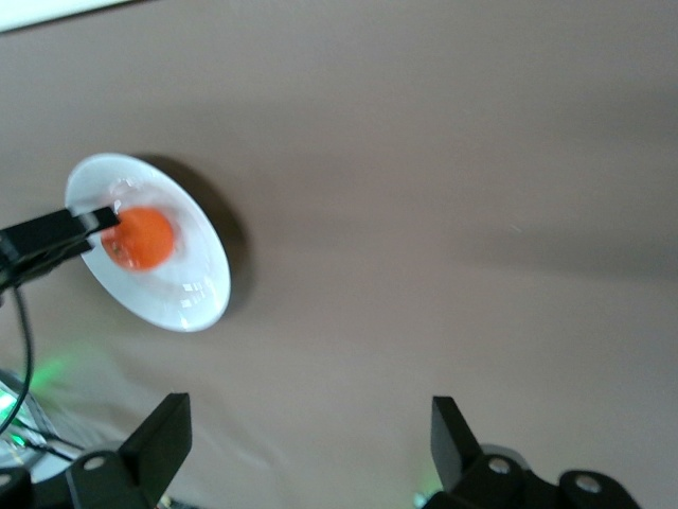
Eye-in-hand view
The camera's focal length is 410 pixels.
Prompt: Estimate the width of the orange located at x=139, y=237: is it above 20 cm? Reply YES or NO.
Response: NO

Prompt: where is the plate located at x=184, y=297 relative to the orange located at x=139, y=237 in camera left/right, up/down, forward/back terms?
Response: right 1.9 cm / down 7.2 cm / forward 7.9 cm

